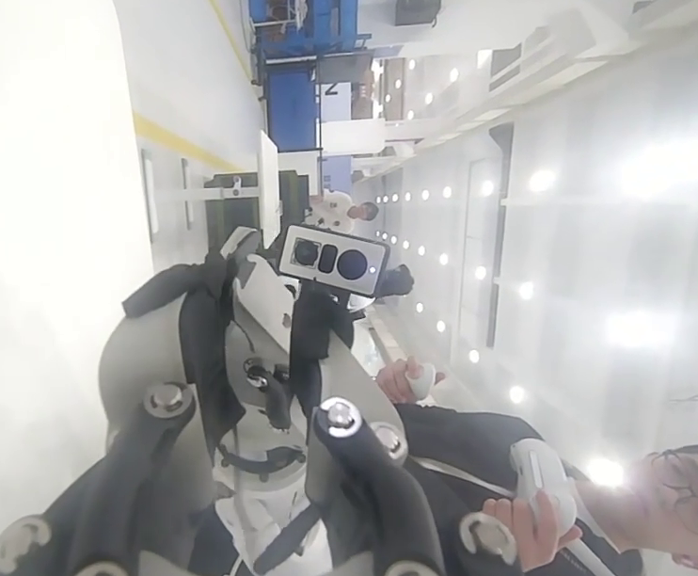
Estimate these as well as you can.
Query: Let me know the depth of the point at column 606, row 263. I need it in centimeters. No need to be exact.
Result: 555 cm.
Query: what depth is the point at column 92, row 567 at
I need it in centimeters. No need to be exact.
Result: 5 cm.
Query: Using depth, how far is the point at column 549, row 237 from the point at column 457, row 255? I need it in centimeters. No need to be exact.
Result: 126 cm.
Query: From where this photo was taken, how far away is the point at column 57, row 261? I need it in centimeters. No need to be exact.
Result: 36 cm.
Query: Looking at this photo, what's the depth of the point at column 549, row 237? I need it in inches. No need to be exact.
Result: 242 in.
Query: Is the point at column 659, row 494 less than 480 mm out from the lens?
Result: No.
